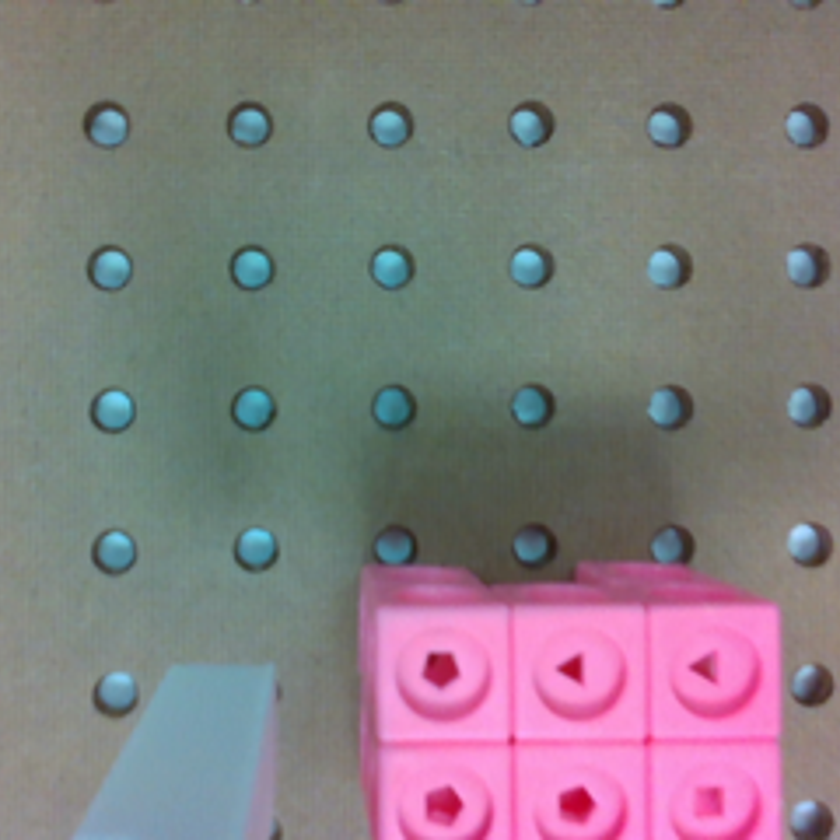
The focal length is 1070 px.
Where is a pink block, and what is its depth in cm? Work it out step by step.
Pixel: (712, 792)
Edge pixels: (652, 791), (782, 791)
Apparent size = 782 - 652 = 130 px
Physical size: about 1.8 cm
Distance from the camera = focal length * physical size / apparent size = 1070 * 1.8 / 130 = 14.8 cm
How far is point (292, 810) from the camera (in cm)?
18.3
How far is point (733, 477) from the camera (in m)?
0.186
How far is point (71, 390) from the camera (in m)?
0.182
